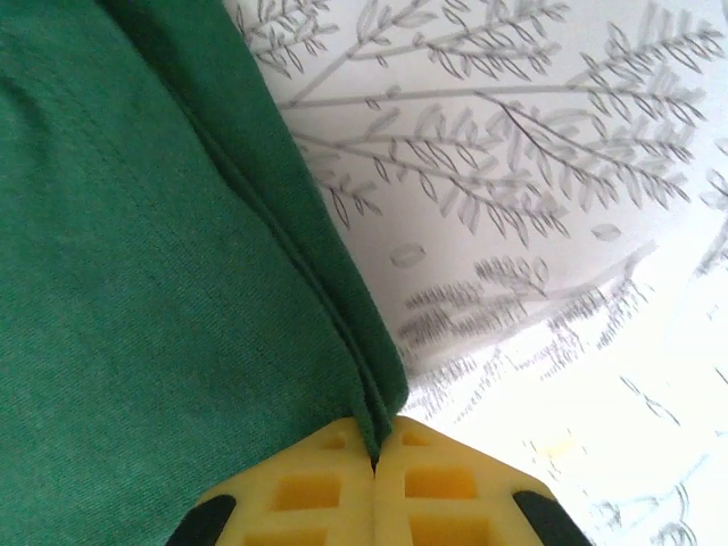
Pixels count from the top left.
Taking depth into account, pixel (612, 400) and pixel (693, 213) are 0.050 m apart.
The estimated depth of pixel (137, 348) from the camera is 0.104 m.
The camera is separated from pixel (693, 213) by 0.103 m.
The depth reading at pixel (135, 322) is 0.103 m.
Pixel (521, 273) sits 0.108 m from the camera.
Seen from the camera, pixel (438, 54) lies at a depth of 0.098 m.
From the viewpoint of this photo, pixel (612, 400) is 0.113 m away.
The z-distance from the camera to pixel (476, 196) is 0.104 m.
